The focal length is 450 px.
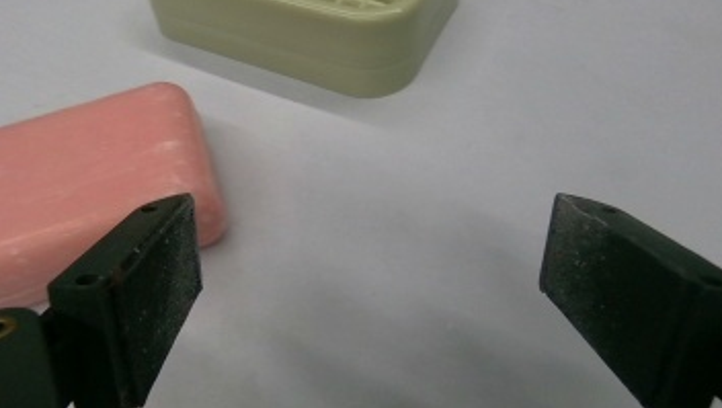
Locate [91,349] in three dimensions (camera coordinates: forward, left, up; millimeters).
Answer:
(61, 39, -21)

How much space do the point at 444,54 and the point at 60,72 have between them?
162 mm

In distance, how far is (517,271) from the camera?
13.2 cm

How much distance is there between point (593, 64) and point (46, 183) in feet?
0.63

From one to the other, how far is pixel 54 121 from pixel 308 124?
3.19 inches

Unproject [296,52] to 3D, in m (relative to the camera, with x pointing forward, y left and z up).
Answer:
(0.164, 0.024, 0.056)

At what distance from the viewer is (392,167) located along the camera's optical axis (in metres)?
0.15

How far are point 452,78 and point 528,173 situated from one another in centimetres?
4.9

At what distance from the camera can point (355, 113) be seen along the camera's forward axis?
165mm

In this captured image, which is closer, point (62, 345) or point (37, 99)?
point (62, 345)

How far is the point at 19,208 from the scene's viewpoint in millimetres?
111

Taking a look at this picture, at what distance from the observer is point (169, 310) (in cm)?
7.9

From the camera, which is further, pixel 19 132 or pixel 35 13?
pixel 35 13

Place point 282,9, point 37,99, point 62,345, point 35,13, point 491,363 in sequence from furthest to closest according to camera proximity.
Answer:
point 35,13, point 37,99, point 282,9, point 491,363, point 62,345

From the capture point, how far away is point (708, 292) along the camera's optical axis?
6.4 centimetres

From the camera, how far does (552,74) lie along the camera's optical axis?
0.17 metres

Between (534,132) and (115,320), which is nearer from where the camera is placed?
(115,320)

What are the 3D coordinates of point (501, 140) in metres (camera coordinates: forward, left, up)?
(0.158, -0.048, 0.022)

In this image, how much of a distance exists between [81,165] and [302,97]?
0.08 meters

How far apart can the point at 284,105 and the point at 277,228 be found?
5.3 centimetres

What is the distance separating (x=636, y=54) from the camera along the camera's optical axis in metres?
0.18

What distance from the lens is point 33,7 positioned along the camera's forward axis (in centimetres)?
20.7

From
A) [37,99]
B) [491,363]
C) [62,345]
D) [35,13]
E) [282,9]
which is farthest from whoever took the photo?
[35,13]
